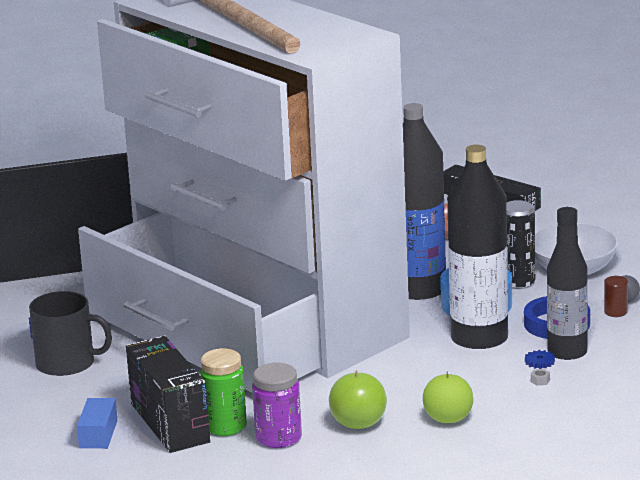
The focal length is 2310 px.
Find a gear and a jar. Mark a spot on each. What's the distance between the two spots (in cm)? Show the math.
Gear: at (539, 359), depth ≈ 344.3 cm
Jar: at (276, 405), depth ≈ 322.4 cm
Offset in the image plane ≈ 39.1 cm
Depth offset = 344.3 - 322.4 = 21.9 cm
Straight-line distance = sqrt(offset in the image plane^2 + depth offset^2) = sqrt(39.1^2 + 21.9^2) = 44.8 cm
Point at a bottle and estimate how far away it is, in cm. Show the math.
Pixel: (423, 206)
Opposite edges: (421, 105), (428, 298)
Apparent size = sqrt((428 - 421)^2 + (298 - 105)^2) = 193 px
Physical size ≈ 31.5 cm
Depth = focal length * physical size / apparent size = 2310 * 31.5 / 193 = 377.0 cm
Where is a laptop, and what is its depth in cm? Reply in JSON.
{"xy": [58, 212], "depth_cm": 372.4}
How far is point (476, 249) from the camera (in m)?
3.43
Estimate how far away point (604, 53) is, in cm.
459.1
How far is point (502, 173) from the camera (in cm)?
408.5
